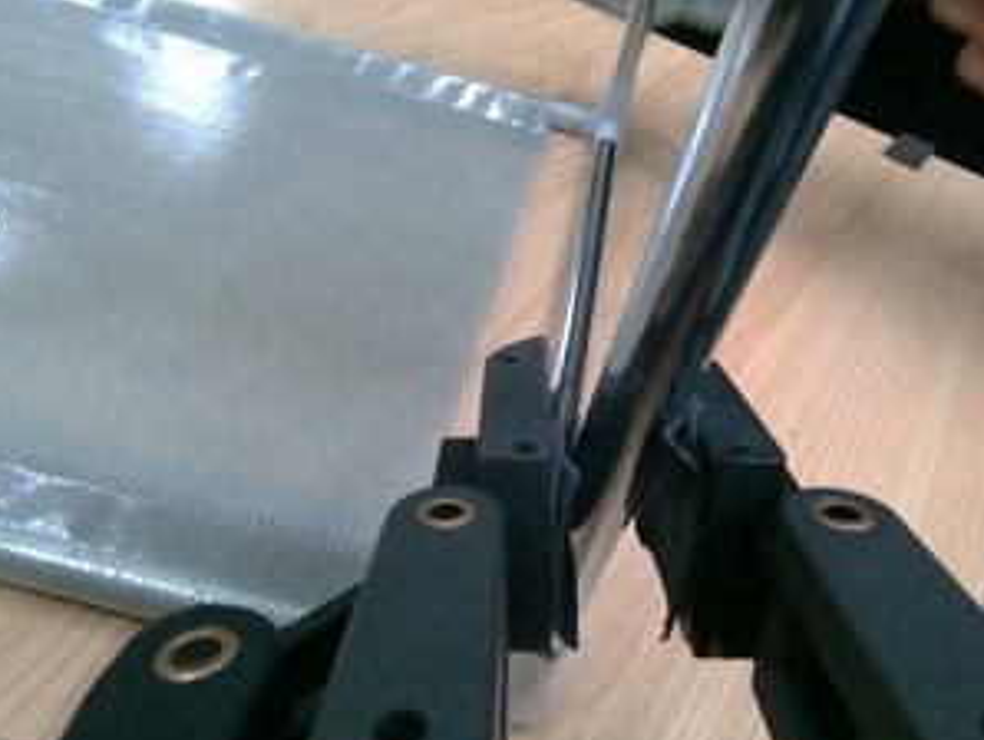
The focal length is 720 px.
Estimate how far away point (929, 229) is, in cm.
33.4
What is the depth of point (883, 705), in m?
0.052
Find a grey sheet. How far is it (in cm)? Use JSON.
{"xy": [173, 203], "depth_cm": 21.7}
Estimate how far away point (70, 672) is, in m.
0.118
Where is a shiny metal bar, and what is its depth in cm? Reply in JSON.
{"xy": [794, 37], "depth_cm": 6.3}
